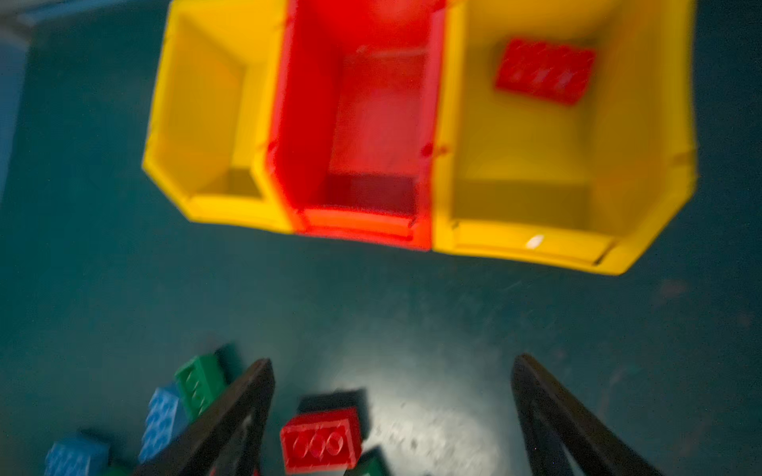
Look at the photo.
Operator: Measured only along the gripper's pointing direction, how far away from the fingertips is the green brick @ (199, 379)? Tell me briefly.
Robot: 4.2in forward.
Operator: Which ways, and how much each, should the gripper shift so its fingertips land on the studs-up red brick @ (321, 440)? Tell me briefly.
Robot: Roughly 1.9in to the left, 6.7in down and 2.5in forward.
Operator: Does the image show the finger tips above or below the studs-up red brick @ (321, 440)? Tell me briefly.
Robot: The finger tips appear above the studs-up red brick @ (321, 440) in the image.
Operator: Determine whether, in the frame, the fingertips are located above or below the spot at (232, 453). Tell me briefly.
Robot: In the frame, the fingertips are above the spot at (232, 453).
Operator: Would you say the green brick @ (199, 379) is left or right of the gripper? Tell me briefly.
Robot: Easy: left.
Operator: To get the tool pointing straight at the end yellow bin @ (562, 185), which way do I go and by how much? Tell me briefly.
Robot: Go 5.5in to the right and 0.7in up.
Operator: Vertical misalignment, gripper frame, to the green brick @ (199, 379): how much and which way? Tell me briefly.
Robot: Go 6.2in down.
